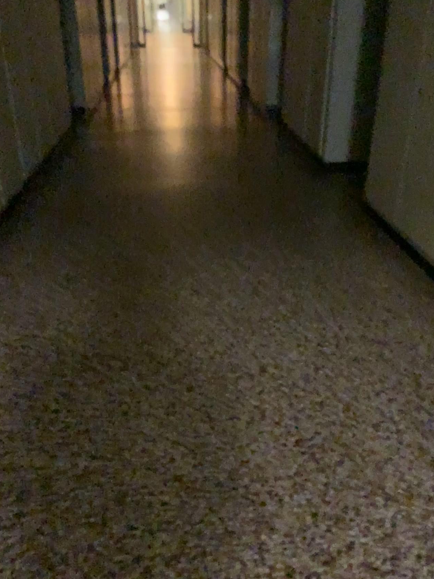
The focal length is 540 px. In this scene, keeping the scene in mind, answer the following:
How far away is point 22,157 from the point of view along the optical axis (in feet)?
13.9

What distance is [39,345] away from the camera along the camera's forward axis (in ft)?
8.11

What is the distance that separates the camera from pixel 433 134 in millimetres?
2816

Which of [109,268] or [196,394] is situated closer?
[196,394]

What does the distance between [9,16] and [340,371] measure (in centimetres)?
361

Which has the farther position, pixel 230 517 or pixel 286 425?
pixel 286 425

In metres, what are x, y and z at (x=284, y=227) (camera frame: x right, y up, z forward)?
(0.48, 0.45, 3.83)

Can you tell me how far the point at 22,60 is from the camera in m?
4.32

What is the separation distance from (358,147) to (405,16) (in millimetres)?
1822

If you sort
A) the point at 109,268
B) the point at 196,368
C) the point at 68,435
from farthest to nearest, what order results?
1. the point at 109,268
2. the point at 196,368
3. the point at 68,435

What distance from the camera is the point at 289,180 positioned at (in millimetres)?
4847

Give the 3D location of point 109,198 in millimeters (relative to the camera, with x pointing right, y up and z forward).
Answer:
(-874, 737, 4384)

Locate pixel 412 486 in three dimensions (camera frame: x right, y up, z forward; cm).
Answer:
(63, -63, 172)

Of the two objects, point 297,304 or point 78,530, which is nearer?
point 78,530

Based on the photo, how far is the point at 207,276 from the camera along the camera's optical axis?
3.12 meters

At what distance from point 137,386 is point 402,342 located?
1220 millimetres

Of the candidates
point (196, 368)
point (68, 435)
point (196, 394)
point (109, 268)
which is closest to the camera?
point (68, 435)

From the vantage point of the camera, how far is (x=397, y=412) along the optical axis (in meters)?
2.05

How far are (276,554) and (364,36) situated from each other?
14.2 feet

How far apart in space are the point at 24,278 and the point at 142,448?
1.58 meters

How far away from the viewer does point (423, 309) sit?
274 cm

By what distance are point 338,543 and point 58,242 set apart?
2.67 m

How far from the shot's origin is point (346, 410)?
2.07m
